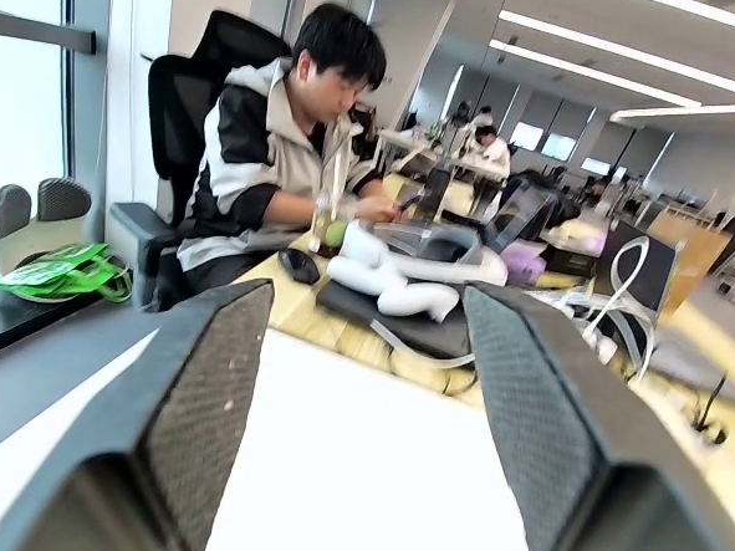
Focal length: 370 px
the surface at (173, 235) camera depth = 91 centimetres
proximity winner the surface at (524, 350) vs the surface at (180, 25) = the surface at (524, 350)
camera-to-surface at (301, 393) distance = 41 centimetres
